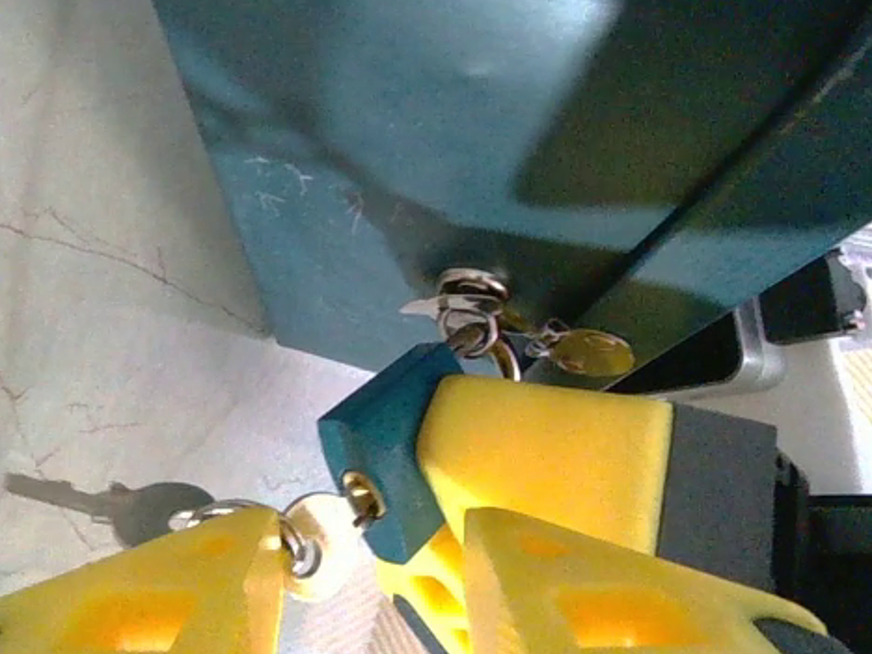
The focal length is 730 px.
With y measured downward from the top of the image, whose center has the higher y number, the pale key at pixel [306, 543] or the brass key at pixel [591, 353]?
Answer:
the pale key
Suppose the image is a map with north at the top. Is the pale key at pixel [306, 543] north of the small teal padlock at pixel [381, 436]?
Answer:
no
In 'from the camera, the pale key at pixel [306, 543] is on the ___ of the grey spare key at pixel [99, 507]', which option is incorrect, right or left?
Answer:
left
Suppose the grey spare key at pixel [99, 507] gets packed so it sits right over the small teal padlock at pixel [381, 436]. In the photo, does the grey spare key at pixel [99, 507] move left or right?
Answer:
right
Reading the photo row by row from the bottom, which of the brass key at pixel [591, 353] or the grey spare key at pixel [99, 507] would you reach first?
Answer:
the grey spare key
If the brass key at pixel [591, 353] is struck on the side facing away from the pale key at pixel [306, 543], which way does it get knocked from the camera's view, left or right?
Answer:
left
